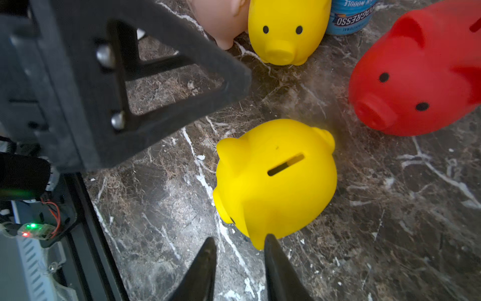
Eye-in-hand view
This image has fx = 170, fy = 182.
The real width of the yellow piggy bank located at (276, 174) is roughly 116 mm.
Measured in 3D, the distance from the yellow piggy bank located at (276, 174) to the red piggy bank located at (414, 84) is 133 mm.
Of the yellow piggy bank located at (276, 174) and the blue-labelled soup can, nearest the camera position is the yellow piggy bank.
